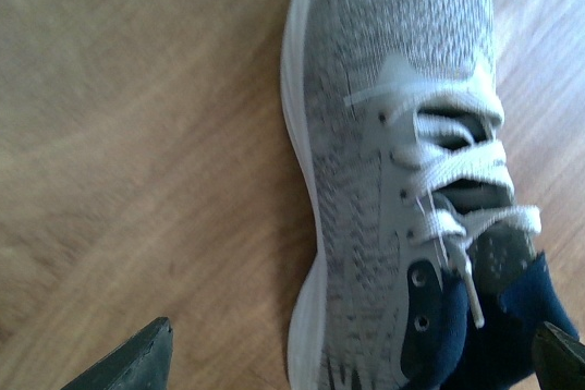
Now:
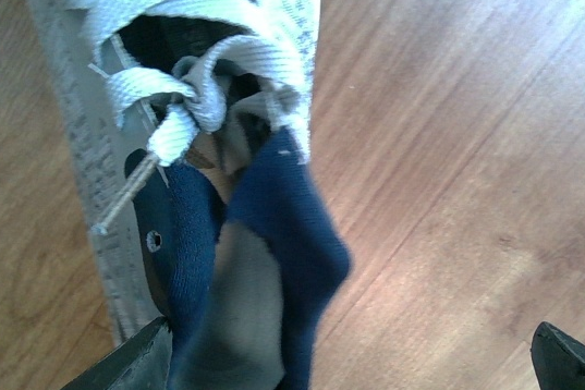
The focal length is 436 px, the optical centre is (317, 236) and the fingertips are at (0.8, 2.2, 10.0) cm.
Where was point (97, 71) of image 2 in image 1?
[419, 206]
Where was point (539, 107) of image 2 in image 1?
out of view
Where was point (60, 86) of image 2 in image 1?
[356, 201]
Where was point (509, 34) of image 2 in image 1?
out of view
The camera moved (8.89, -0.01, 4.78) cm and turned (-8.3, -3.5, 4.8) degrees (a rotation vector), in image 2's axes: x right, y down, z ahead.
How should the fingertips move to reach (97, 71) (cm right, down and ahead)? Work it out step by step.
In image 1: (419, 206)
Lens distortion: small
Corrected for the turn = (419, 206) rotated by (8.3, 3.5, -4.8) degrees = (444, 130)
Disparity in x = 444 - 97 = 347 px
Pixels from centre = 444 - 317 = 127 px
Depth = (focal length × move right - pixels from centre × move ahead) / disparity = (436 × 8.89 - 127 × 4.78) / 347 = (3876.04 - 607.06) / 347 = 3268.98 / 347 = 9.4 cm
Right of the camera = (x - centre x) × depth / focal length = (97 - 317) × 9.4 / 436 = -4.7 cm
Down from the camera = (y - centre y) × depth / focal length = (71 - 236) × 9.4 / 436 = -3.6 cm
Offset = (right, down, depth) - fingertips = (-4.7, -3.6, 9.4) - (0.8, 2.2, 10.0) = (-5.5, -5.8, -0.6) cm
Is that point where the fingertips would close? no
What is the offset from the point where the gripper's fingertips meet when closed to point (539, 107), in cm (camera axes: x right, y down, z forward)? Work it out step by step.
In image 1: out of view, so can't triangulate
Depth by eye ≈ 20.9 cm
Right of the camera ≈ 10.8 cm
Down from the camera ≈ -6.3 cm
Offset = (right, down, depth) - fingertips = (10.8, -6.3, 20.9) - (0.8, 2.2, 10.0) = (10.0, -8.5, 10.9) cm
Is that point where the fingertips would close? no
